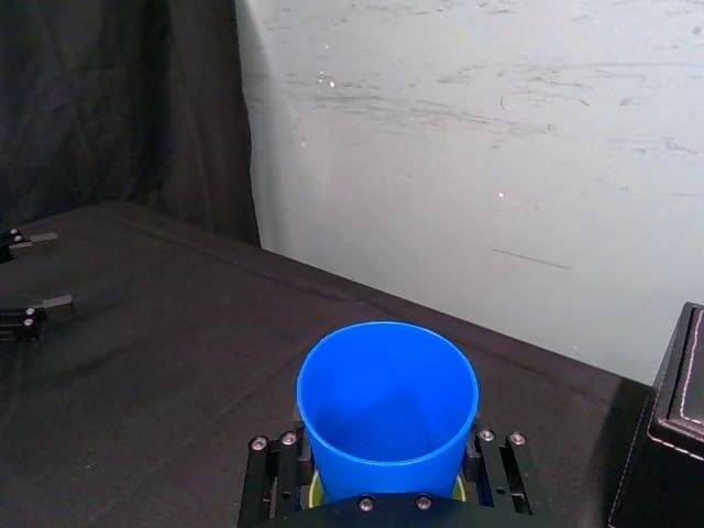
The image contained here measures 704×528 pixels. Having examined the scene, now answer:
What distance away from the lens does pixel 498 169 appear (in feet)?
2.02

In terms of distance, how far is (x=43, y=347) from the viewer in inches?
16.48

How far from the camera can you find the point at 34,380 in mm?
378

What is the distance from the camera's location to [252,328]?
1.435 feet

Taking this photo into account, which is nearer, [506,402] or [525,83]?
[506,402]

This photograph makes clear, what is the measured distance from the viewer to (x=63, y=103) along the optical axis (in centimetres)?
66.7

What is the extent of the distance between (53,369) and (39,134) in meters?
0.46

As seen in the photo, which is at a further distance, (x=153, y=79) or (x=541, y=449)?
(x=153, y=79)

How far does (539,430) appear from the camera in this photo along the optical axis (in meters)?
0.31

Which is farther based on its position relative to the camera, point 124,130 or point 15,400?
point 124,130

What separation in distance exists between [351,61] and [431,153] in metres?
0.20

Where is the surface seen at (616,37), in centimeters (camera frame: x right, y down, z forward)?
(28.6, -25.7, 47.2)

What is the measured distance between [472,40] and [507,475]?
571 mm

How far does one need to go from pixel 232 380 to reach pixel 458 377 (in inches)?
10.29

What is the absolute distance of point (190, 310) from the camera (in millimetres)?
468

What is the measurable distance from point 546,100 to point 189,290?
496 millimetres

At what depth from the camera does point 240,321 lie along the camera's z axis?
448 mm

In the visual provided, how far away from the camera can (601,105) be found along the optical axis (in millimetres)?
506

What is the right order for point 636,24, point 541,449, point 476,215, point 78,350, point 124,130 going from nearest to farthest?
1. point 541,449
2. point 78,350
3. point 636,24
4. point 476,215
5. point 124,130

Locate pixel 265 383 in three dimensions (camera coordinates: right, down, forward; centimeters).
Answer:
(-7.7, 9.6, 36.8)

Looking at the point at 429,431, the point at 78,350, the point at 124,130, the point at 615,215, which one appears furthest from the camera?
the point at 124,130

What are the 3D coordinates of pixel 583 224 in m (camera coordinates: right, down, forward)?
(0.301, -0.061, 0.570)

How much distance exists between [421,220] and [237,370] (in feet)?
1.47
